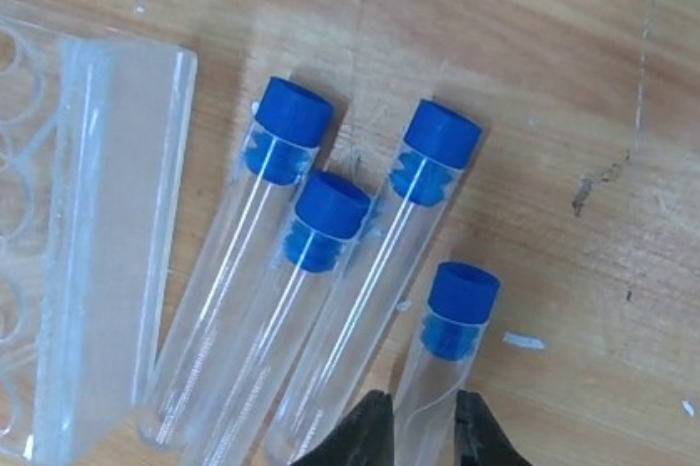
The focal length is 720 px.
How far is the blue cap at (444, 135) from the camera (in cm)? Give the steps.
Physical size ≈ 1.2 cm
Endpoints: (411, 120), (473, 149)
Size in the image = sqrt((473 - 411)^2 + (149 - 120)^2) = 68 px
Distance from the camera = focal length * physical size / size in the image = 720 * 1.2 / 68 = 12.7 cm
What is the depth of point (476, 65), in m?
0.133
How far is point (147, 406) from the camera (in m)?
0.158
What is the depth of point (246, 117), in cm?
14.0
